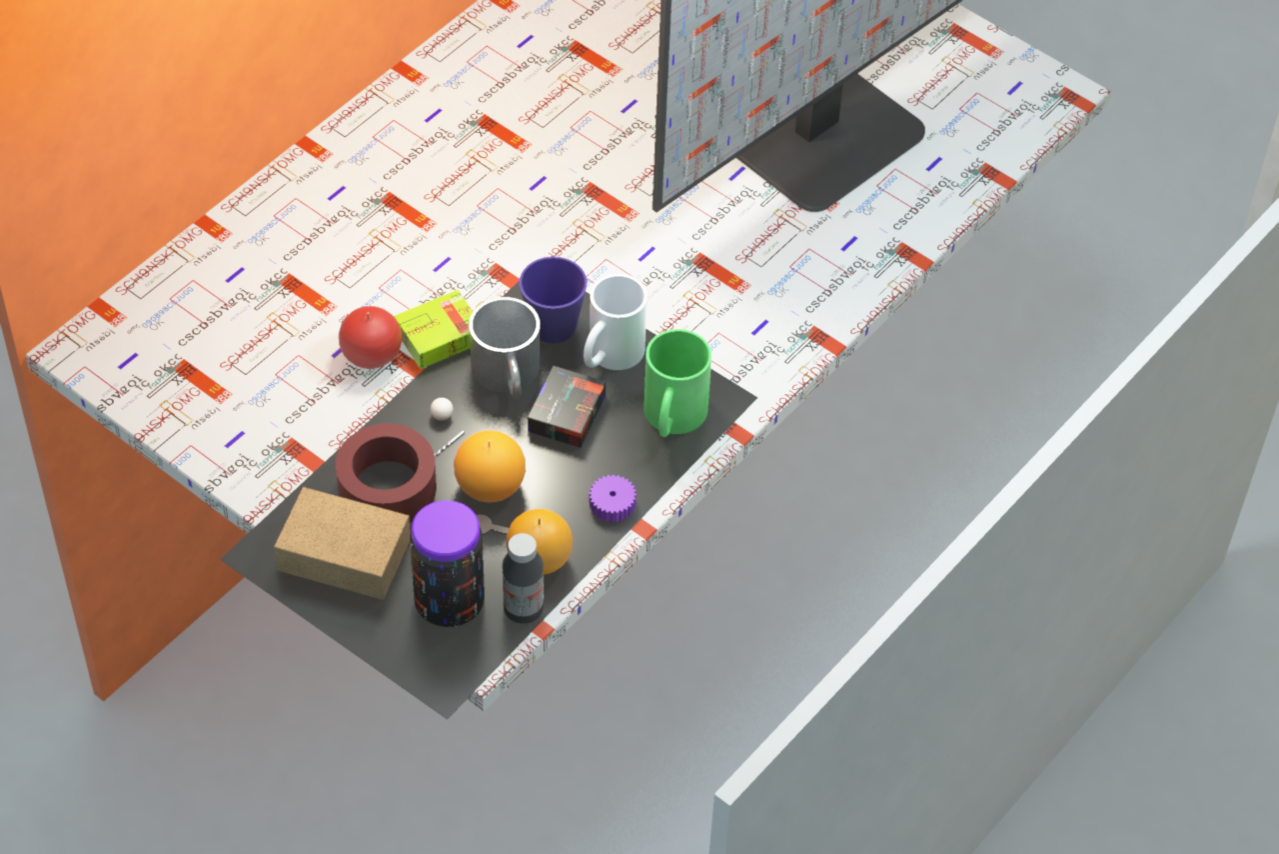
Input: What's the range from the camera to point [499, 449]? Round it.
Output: approximately 310 centimeters
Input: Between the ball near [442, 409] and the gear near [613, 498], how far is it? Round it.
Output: approximately 23 centimeters
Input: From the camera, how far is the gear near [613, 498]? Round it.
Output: approximately 313 centimeters
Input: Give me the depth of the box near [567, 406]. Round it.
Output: approximately 320 centimeters
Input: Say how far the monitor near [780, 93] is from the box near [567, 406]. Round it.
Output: approximately 48 centimeters
